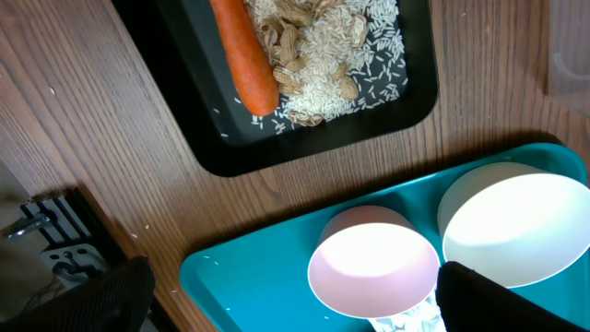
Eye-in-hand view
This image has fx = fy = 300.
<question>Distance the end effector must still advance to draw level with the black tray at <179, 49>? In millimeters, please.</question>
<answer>180</answer>
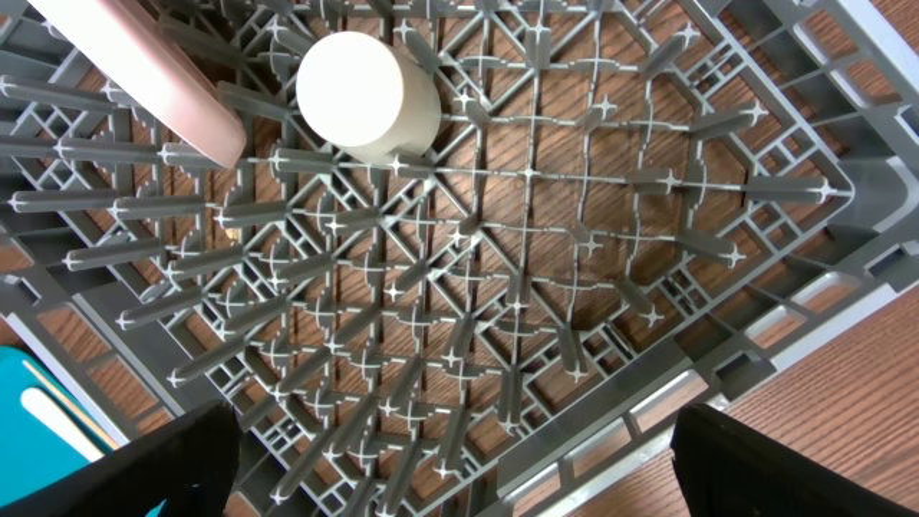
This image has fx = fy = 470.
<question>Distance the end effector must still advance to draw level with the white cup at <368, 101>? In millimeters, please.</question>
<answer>178</answer>
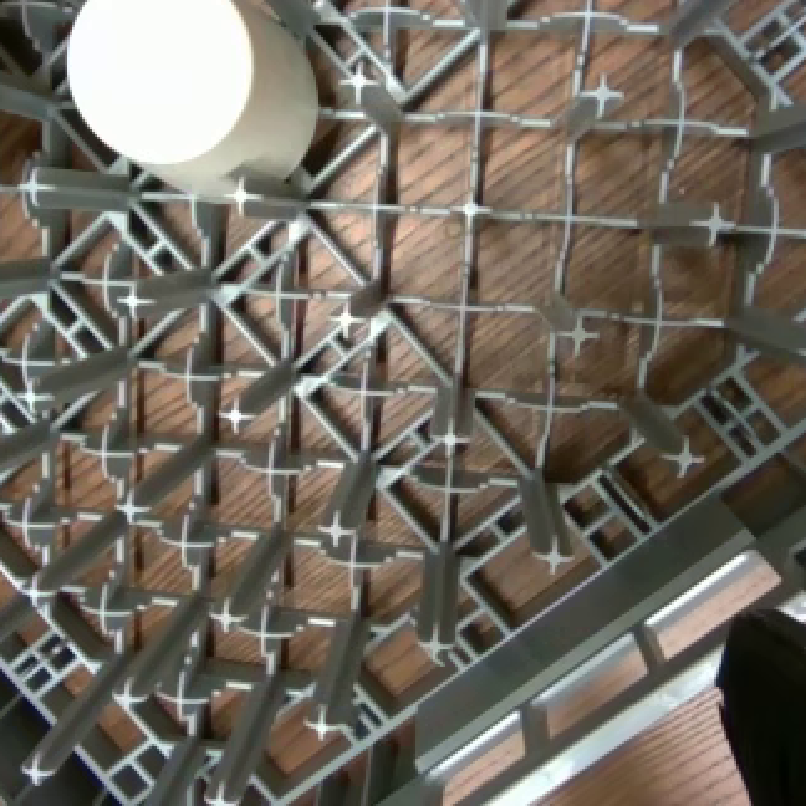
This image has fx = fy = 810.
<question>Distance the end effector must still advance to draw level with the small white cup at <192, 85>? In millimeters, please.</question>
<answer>178</answer>
